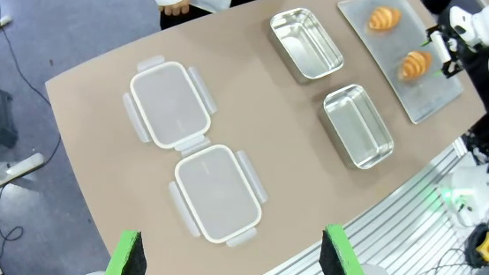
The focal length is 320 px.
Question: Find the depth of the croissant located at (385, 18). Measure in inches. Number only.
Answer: 31.8

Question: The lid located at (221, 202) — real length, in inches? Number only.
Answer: 7.4

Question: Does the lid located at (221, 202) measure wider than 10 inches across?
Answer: no

